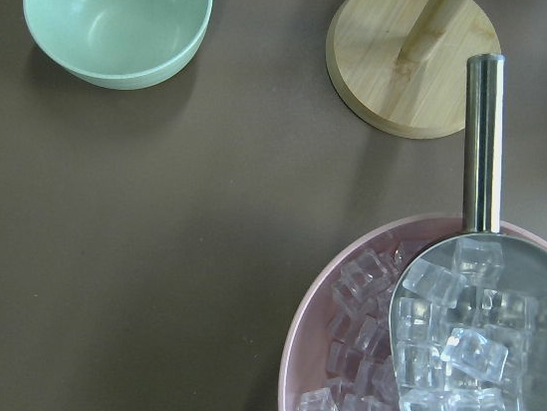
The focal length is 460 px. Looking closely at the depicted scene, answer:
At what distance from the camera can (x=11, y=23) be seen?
37.9 centimetres

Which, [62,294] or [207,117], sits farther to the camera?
[207,117]

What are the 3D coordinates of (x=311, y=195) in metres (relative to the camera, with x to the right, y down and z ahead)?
(0.030, -0.008, 0.365)

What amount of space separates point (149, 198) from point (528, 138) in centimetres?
31.5

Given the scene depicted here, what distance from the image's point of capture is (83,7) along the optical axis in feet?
1.204

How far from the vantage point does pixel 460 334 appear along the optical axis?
0.258 metres

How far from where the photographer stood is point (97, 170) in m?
0.356

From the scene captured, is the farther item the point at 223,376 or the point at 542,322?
the point at 223,376

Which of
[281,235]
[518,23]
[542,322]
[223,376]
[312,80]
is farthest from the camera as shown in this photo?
[518,23]

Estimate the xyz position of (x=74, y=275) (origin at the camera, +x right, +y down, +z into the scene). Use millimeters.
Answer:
(-147, 52, 336)

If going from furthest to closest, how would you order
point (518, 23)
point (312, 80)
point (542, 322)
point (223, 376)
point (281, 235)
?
point (518, 23) → point (312, 80) → point (281, 235) → point (223, 376) → point (542, 322)

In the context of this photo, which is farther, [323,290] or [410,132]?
[410,132]

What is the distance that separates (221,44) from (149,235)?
0.173m

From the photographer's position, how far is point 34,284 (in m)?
0.332

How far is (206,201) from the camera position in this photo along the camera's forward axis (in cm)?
35.7

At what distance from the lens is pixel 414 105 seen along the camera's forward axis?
37.8 cm

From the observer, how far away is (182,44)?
0.368 m

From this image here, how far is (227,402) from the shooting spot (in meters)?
0.325

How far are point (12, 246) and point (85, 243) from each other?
0.053 meters

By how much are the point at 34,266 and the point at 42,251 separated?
0.039 ft

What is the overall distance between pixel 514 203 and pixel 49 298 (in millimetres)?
367

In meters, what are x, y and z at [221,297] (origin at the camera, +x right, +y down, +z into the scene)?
(-0.038, 0.068, 0.341)

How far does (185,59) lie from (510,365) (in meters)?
0.290
